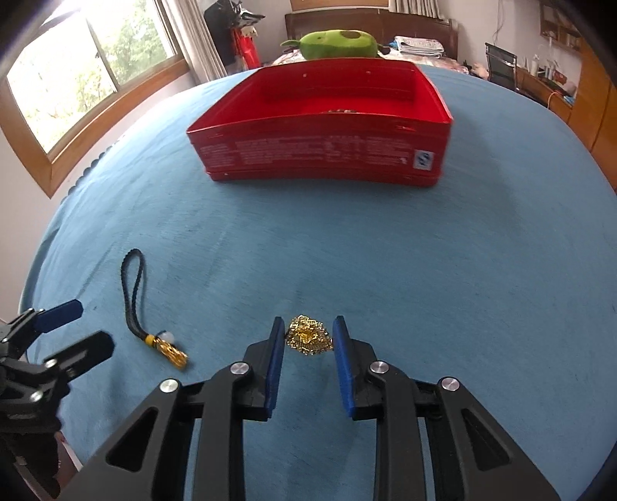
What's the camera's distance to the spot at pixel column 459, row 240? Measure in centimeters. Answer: 15.4 cm
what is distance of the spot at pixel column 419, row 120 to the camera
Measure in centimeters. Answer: 13.4 cm
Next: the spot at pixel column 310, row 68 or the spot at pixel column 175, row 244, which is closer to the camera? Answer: the spot at pixel column 175, row 244
